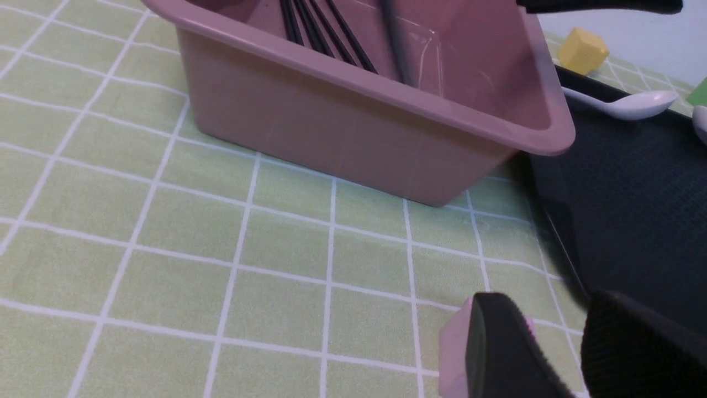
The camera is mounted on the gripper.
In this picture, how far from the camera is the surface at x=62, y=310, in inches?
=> 8.1
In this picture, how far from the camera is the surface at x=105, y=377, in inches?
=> 7.7
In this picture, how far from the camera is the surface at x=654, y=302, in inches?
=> 12.7
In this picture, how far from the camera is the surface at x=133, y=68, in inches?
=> 12.7
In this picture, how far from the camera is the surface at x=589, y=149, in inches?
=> 16.9
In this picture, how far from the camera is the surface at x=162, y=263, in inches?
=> 9.3
